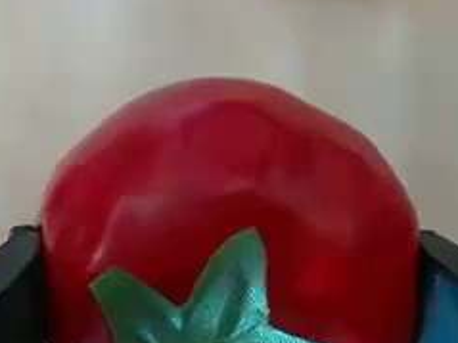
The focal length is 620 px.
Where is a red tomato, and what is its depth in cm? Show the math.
Location: (215, 160)
Edges: (48, 281), (410, 207)
Size in pixels = √((410 - 48)² + (281 - 207)²) = 369 px
Actual size ≈ 5.7 cm
Distance = focal length × actual size / size in pixels = 620 × 5.7 / 369 = 9.6 cm
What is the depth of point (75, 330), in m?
0.091
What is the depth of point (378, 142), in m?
0.177
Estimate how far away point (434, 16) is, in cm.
17.9
